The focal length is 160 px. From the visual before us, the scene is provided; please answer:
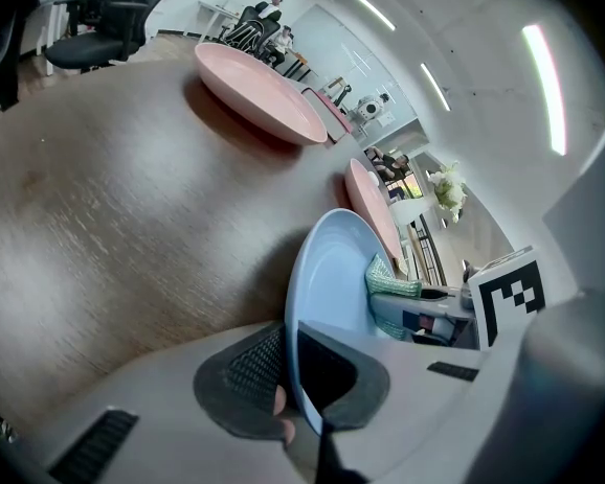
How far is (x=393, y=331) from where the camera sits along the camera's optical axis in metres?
0.167

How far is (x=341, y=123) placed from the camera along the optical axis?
0.372m

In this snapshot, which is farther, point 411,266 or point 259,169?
point 411,266

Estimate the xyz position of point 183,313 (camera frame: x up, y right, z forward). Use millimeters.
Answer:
(-38, -63, 66)

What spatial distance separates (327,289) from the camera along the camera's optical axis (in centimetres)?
14.6

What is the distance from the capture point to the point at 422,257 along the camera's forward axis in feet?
5.464

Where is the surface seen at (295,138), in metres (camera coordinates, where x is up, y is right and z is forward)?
(0.134, -0.007, 0.184)

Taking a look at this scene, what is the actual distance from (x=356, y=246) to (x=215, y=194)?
0.166 metres

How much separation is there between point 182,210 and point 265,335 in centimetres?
9.3

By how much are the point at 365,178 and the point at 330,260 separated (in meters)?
0.345

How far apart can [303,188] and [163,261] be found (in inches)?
6.61

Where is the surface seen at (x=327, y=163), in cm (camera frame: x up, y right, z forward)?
(15.6, 5.0, 29.7)

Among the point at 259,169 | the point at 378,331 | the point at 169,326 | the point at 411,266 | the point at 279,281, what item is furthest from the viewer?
the point at 411,266

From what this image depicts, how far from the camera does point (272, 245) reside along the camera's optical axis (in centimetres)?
12.9

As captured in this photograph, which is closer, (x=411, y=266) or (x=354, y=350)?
(x=354, y=350)

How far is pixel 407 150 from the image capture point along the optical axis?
406.7 cm

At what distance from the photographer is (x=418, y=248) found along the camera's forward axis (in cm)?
159.5

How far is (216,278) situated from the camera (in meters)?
0.087

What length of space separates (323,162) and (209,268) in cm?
28.1

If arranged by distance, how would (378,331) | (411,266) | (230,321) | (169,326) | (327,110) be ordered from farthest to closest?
(411,266)
(327,110)
(378,331)
(230,321)
(169,326)

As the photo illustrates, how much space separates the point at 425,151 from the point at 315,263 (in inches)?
236.22

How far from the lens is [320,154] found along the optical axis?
0.295 metres

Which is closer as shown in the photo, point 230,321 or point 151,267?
point 151,267
